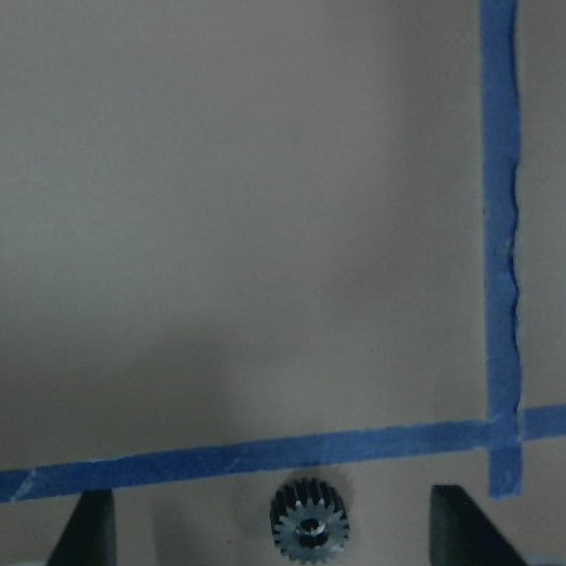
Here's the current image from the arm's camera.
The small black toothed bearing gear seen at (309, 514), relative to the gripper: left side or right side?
Right, no doubt.
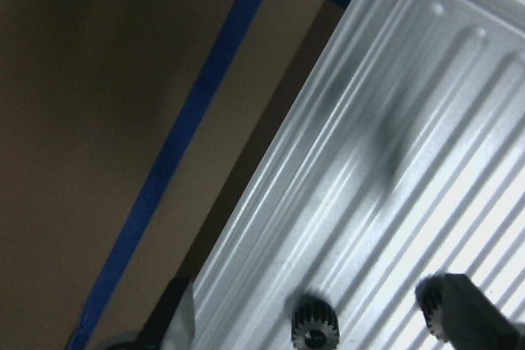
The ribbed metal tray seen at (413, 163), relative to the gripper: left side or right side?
Right, no doubt.
